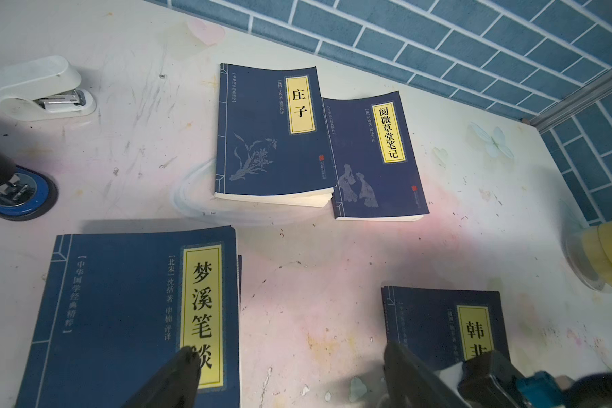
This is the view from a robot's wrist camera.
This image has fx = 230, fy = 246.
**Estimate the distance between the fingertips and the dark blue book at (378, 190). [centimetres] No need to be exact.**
25 centimetres.

